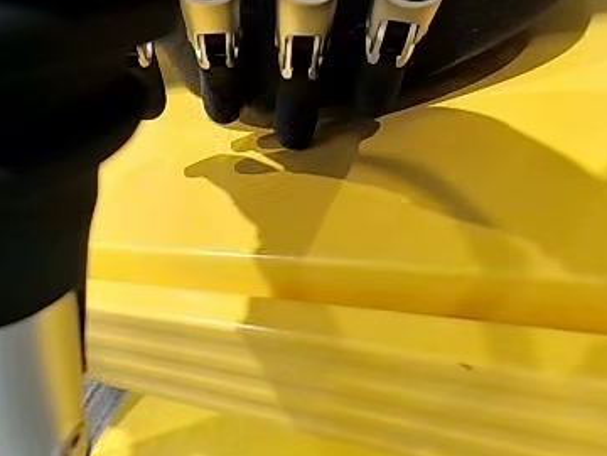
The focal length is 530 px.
Is the point at 520,102 out past 30 centimetres from the camera? Return JSON. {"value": false}
Tell me how far into the scene the point at 75,412 sits, measured from the camera. Answer in cm. Return JSON. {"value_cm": 7.4}
At what distance from the camera does the point at 405,434 appear in cm? Return JSON. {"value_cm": 11.5}
What depth would a depth sensor at the camera report for the point at 356,384 in cm? Return JSON. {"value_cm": 10.9}
The point at 317,233: less than 21 centimetres from camera? Return JSON. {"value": true}
